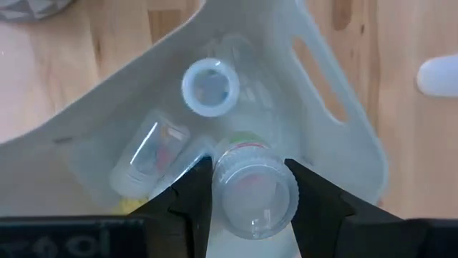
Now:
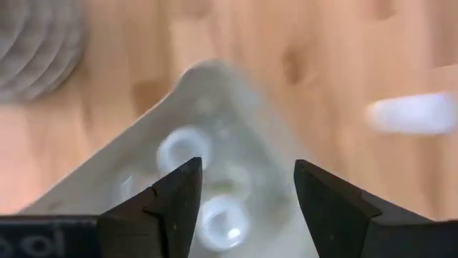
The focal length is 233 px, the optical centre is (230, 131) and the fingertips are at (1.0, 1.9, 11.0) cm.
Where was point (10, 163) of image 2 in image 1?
[14, 88]
